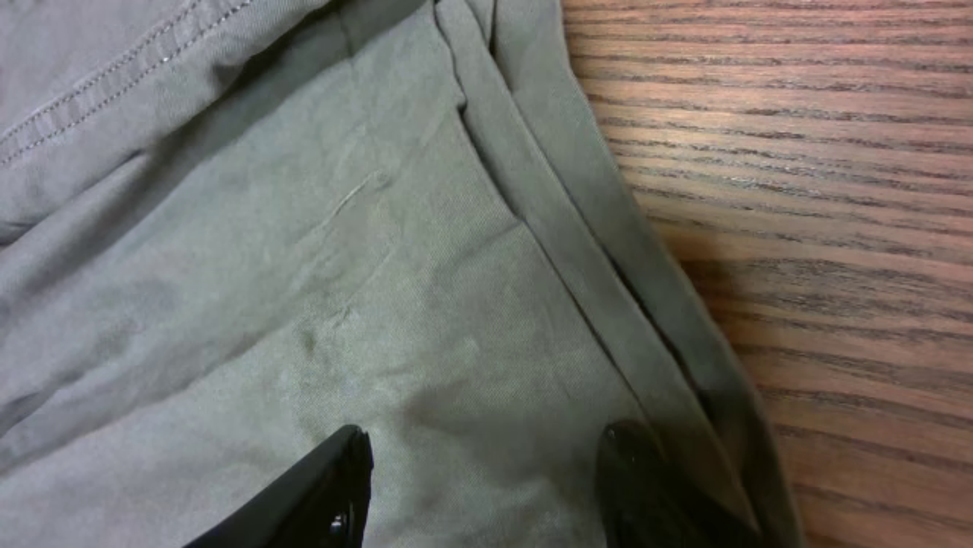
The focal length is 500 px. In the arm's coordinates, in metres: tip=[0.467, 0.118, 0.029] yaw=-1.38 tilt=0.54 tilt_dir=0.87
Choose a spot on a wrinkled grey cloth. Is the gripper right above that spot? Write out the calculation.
Wrinkled grey cloth: pixel (329, 241)
Going straight down, the gripper lands at: (519, 414)
Gap right in the picture ≈ -0.057 m
Gap up in the picture ≈ 0.043 m
Picture right, in the arm's axes = (cos(yaw), sin(yaw)) = (cos(-1.38), sin(-1.38)) = (0.190, -0.982)
Picture up, in the arm's axes = (-sin(yaw), cos(yaw)) = (0.982, 0.190)
Move = gap right × picture right + gap up × picture up = -0.057 × (0.190, -0.982) + 0.043 × (0.982, 0.190) = (0.031, 0.064) m
New position = tip + move = (0.467, 0.118) + (0.031, 0.064) = (0.498, 0.182) m
Length of the move = √(0.031² + 0.064²) = 0.071 m
Lined up (within 0.02 m)? 0.071 ≥ 0.02, so no
